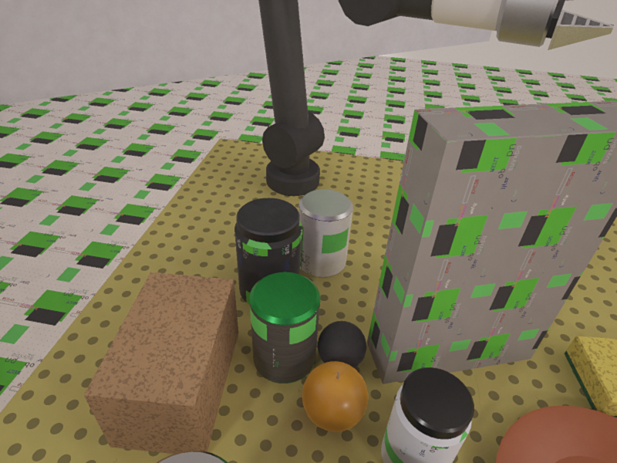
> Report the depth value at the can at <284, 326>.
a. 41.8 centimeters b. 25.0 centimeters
a
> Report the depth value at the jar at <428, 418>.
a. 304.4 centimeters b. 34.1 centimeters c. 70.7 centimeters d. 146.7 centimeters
b
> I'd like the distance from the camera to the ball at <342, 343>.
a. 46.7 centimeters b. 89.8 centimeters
a
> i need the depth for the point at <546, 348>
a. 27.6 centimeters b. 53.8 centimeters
b
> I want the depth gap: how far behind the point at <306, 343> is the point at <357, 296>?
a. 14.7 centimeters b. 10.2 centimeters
a
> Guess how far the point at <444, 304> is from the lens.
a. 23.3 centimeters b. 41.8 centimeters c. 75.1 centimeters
b
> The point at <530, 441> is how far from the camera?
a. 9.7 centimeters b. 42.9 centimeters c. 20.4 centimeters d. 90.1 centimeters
b
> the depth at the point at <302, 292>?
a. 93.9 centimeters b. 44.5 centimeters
b
